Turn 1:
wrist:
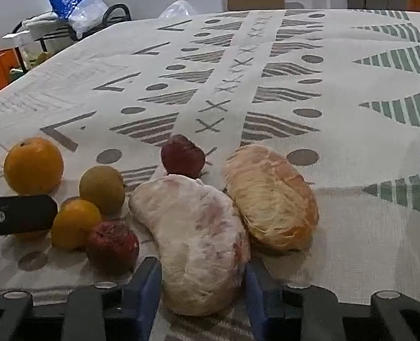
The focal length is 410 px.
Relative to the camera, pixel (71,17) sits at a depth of 66.9 in.
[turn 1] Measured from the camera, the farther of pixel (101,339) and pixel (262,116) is pixel (262,116).
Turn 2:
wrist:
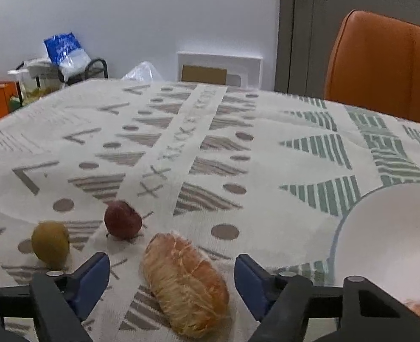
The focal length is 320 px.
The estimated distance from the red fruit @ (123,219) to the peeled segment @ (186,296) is 2.7 in.
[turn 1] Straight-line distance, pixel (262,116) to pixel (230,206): 4.3 in.
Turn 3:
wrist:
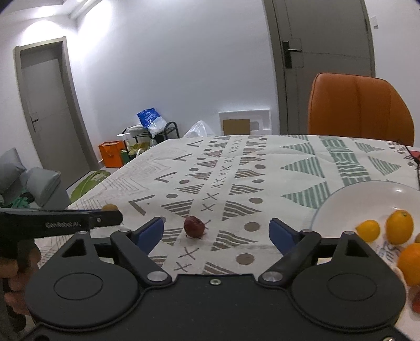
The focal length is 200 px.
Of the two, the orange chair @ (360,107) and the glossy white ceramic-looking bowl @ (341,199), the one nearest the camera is the glossy white ceramic-looking bowl.
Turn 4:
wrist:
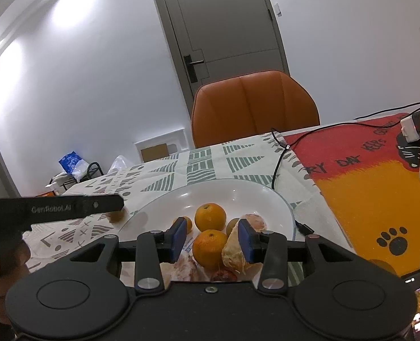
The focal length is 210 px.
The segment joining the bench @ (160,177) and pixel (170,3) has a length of 63.0 in.
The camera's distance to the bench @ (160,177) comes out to 17.5 in.
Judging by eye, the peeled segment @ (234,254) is 7.0 in from the camera.
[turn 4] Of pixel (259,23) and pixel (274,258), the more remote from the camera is pixel (259,23).
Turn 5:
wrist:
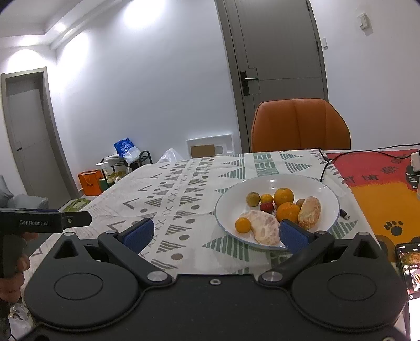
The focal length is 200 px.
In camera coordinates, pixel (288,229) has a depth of 4.4 in.
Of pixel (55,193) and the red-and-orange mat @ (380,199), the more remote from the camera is pixel (55,193).
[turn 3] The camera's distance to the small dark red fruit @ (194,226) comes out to 8.5 in.
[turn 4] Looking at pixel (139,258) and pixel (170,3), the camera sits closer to pixel (139,258).
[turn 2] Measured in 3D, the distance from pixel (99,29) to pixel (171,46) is 18.3 in.
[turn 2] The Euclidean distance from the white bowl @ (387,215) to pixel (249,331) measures 4.5 in.
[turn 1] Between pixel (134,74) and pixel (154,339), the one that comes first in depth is pixel (154,339).
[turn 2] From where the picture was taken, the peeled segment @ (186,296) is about 5.8 in away.
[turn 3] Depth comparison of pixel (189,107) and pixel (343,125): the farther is pixel (189,107).
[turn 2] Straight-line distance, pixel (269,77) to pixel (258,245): 59.7 in.
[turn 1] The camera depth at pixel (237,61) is 14.1 in.
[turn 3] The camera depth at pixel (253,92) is 59.7 in.
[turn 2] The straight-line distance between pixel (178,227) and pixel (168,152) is 3.8 in.
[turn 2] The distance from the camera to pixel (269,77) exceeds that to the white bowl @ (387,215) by 55.4 in.
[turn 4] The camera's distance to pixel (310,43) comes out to 39.2 in.
